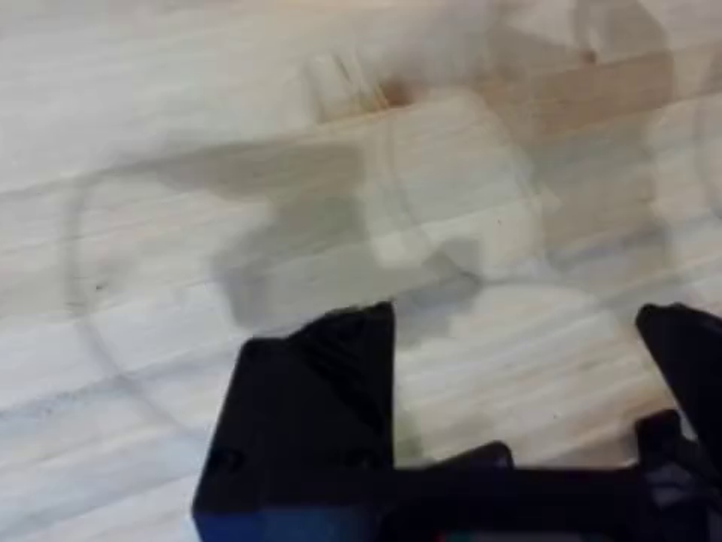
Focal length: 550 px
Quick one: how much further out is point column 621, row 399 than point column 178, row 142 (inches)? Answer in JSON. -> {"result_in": 3.9}
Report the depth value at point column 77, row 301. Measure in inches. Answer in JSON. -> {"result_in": 15.4}
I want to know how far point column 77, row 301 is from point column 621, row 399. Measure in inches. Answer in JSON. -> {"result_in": 18.0}
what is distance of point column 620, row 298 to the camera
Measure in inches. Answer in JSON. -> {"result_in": 18.7}
